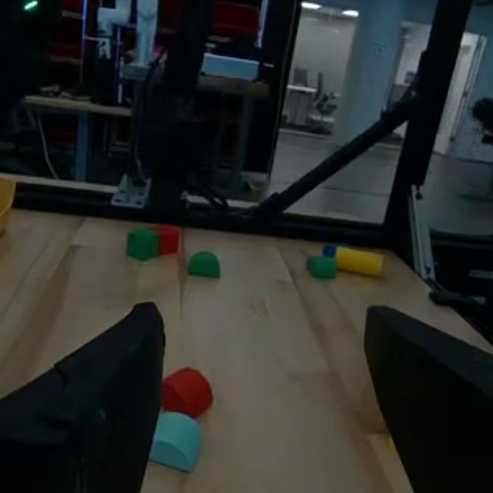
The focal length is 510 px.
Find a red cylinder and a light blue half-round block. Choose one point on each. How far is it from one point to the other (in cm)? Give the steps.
Red cylinder: at (187, 395), depth ≈ 36.0 cm
Light blue half-round block: at (178, 431), depth ≈ 32.1 cm
Difference in the image plane ≈ 1.2 cm
Depth difference = 36.0 - 32.1 = 3.9 cm
Straight-line distance = √(difference in the image plane² + depth difference²) = √(1.2² + 3.9²) = 4.1 cm
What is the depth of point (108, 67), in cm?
303.1
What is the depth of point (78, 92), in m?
3.115
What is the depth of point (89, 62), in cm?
313.3
